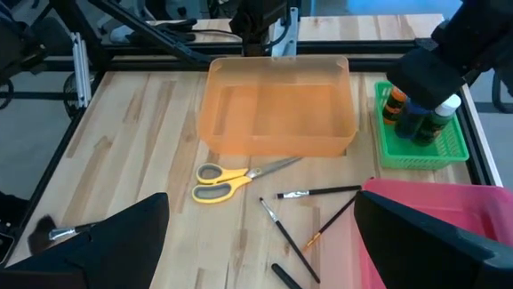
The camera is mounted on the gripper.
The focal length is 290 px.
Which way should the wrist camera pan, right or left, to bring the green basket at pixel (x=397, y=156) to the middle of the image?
Right.

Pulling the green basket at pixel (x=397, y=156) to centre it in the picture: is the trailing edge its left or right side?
Right.

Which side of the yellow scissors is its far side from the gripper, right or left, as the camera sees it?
Left.

